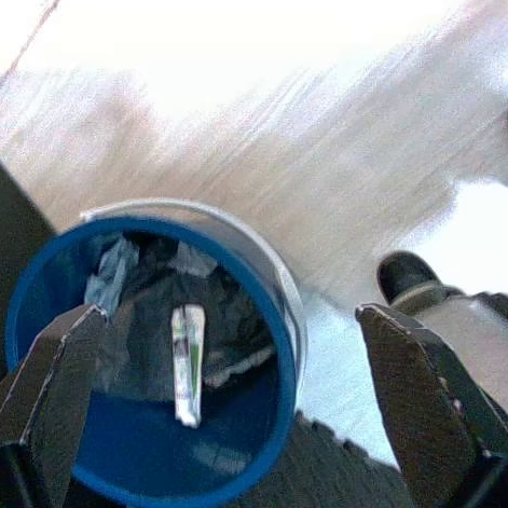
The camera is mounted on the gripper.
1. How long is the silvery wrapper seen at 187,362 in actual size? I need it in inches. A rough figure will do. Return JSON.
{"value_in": 6}
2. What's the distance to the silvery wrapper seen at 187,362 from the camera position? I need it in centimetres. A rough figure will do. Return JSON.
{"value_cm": 54}
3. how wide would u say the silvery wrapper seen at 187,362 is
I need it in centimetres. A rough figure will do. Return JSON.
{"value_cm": 4}
